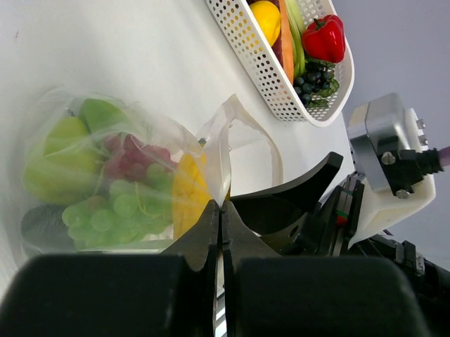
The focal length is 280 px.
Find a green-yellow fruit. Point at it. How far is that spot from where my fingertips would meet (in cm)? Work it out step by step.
Where the fingertips would meet: pixel (222, 206), depth: about 14.9 cm
Green-yellow fruit: pixel (65, 163), depth: about 27.5 cm
Forward = object depth - fingertip depth = 27.5 - 14.9 = 12.6 cm
Right of the fingertips: about -16.1 cm
Down from the fingertips: about -2.7 cm
Straight-line distance = sqrt(forward^2 + right^2 + down^2) = sqrt(12.6^2 + (-16.1)^2 + (-2.7)^2) = 20.6 cm
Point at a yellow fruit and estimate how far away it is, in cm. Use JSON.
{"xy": [266, 13], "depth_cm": 40.9}
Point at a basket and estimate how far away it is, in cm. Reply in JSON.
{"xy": [233, 15], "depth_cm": 41.3}
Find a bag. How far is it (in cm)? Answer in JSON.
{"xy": [117, 179], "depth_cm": 27.7}
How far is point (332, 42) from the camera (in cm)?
51.0
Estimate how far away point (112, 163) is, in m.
0.28
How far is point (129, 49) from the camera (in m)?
0.36
